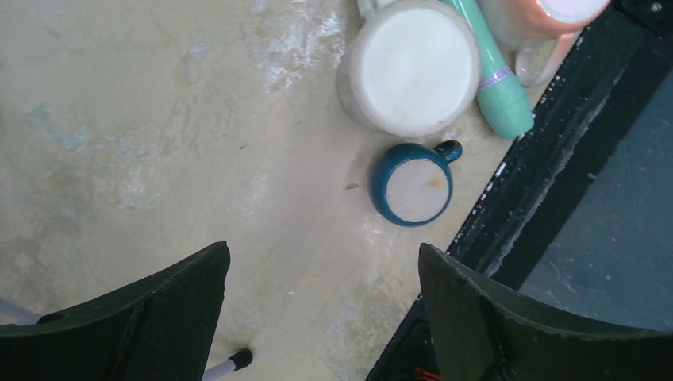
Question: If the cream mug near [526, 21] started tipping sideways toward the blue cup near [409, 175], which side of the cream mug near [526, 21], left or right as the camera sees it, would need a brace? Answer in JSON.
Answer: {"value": "left"}

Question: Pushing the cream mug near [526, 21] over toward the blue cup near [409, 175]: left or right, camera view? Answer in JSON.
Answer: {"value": "left"}

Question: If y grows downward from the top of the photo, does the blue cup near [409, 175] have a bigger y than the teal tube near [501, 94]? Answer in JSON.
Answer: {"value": "yes"}

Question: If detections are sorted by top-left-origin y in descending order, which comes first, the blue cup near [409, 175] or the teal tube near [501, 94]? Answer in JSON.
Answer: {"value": "the blue cup"}

